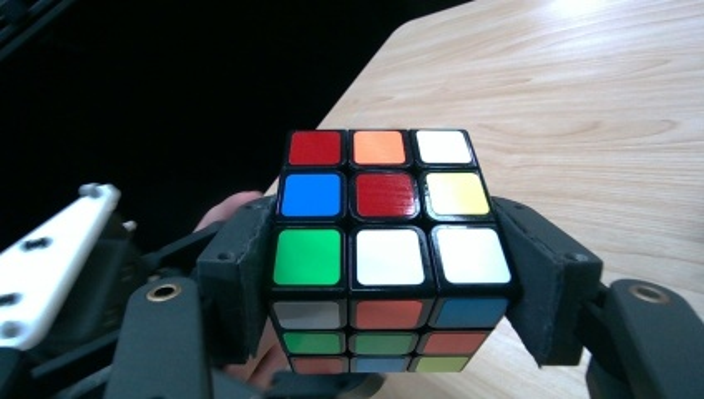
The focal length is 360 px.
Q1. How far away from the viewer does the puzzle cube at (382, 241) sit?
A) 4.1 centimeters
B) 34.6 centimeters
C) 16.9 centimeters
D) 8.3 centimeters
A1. D

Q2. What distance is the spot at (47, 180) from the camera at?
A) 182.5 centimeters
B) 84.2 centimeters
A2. B

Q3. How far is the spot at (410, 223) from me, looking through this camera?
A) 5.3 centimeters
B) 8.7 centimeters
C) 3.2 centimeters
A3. B

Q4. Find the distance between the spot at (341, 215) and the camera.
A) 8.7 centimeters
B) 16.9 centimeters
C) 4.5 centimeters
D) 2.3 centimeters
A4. A

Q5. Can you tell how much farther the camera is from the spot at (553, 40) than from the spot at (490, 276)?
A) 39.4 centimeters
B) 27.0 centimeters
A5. B

